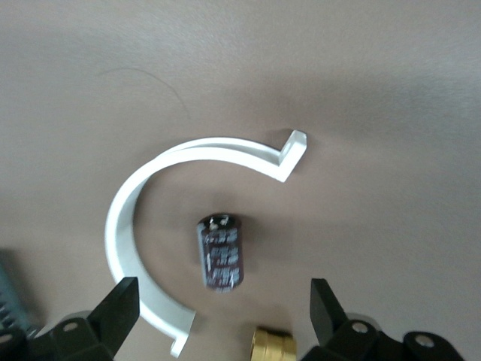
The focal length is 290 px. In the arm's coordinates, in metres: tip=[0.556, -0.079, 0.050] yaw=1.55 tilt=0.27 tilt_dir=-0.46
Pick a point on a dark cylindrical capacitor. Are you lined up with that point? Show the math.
Dark cylindrical capacitor: pixel (219, 236)
Spot straight below the gripper: (232, 262)
Gap right in the image ≈ -0.008 m
Gap up in the image ≈ 0.020 m
Image right, in the arm's axes = (cos(yaw), sin(yaw)) = (cos(1.55), sin(1.55)) = (0.021, 1.000)
Image up, in the arm's axes = (-sin(yaw), cos(yaw)) = (-1.000, 0.021)
Move = gap right * image right + gap up * image up = -0.008 * (0.021, 1.000) + 0.020 * (-1.000, 0.021) = (-0.020, -0.008) m
New position = tip + move = (0.556, -0.079) + (-0.020, -0.008) = (0.536, -0.087) m
Distance to move = sqrt((-0.020)^2 + (-0.008)^2) = 0.022 m
Lined up (within 0.02 m)? 0.022 >= 0.02, so no
